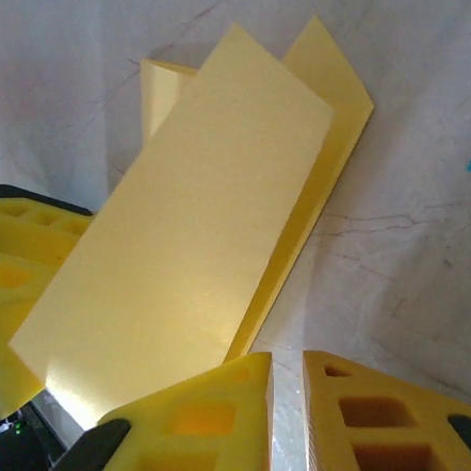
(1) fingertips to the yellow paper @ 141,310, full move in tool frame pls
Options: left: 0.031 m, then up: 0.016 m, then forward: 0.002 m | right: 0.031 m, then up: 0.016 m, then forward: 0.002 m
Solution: left: 0.031 m, then up: 0.016 m, then forward: 0.002 m
